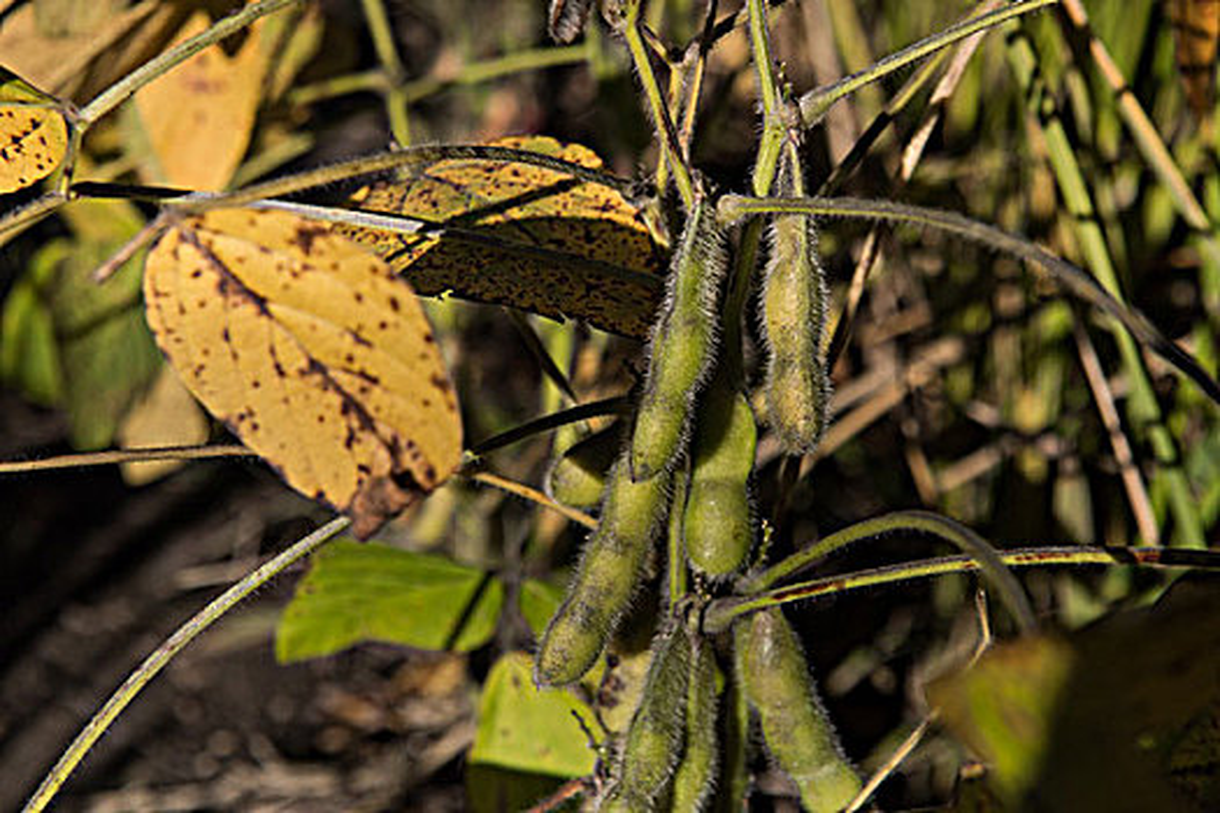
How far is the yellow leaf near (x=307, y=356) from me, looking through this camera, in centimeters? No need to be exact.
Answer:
Around 27 centimeters.
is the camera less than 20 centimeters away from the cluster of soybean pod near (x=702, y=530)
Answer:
no
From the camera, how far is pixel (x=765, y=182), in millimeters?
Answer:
Looks like 305 millimeters.
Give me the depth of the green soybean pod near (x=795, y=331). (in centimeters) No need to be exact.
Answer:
Looks like 30 centimeters.
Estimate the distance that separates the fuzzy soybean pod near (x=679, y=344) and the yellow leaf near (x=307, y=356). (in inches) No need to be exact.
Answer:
Approximately 2 inches.
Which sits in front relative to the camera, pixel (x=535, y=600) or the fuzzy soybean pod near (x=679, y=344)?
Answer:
The fuzzy soybean pod near (x=679, y=344), I think.
